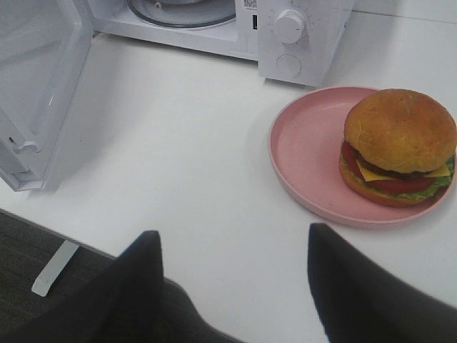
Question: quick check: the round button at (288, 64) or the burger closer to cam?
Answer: the burger

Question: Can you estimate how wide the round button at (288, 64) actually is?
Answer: roughly 3.3 cm

